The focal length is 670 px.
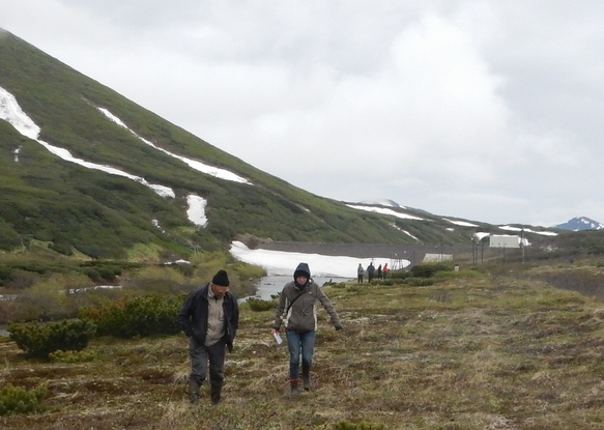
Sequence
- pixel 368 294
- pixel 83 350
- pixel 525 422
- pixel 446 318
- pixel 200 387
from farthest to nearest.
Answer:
pixel 368 294
pixel 446 318
pixel 83 350
pixel 200 387
pixel 525 422

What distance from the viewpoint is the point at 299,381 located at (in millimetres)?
11921

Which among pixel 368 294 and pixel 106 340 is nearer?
pixel 106 340

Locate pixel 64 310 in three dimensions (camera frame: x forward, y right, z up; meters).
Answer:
(40.82, -15.09, -6.07)

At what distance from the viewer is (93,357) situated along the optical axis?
1713 cm

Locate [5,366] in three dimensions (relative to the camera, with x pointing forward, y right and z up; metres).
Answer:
(16.15, -7.56, -3.87)

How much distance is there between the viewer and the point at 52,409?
11.2 meters

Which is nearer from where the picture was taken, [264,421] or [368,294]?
[264,421]

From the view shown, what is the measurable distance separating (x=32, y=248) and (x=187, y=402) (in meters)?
60.2

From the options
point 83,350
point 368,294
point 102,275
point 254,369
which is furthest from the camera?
point 102,275

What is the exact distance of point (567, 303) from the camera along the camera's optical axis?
24846 millimetres

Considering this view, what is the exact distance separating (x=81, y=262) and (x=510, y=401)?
190ft

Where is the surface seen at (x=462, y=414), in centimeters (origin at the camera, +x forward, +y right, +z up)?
(975, 226, -287)

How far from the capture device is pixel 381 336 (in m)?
18.9

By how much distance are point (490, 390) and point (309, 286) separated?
3433 millimetres

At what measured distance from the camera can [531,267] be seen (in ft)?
183

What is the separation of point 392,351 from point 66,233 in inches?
2597

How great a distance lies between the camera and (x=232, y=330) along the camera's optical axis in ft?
36.7

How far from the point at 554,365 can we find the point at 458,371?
6.82 ft

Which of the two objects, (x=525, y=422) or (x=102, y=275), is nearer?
(x=525, y=422)

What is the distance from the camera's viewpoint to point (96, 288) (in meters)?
46.6

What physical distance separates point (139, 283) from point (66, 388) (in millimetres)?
38965

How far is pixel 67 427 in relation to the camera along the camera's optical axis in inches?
382
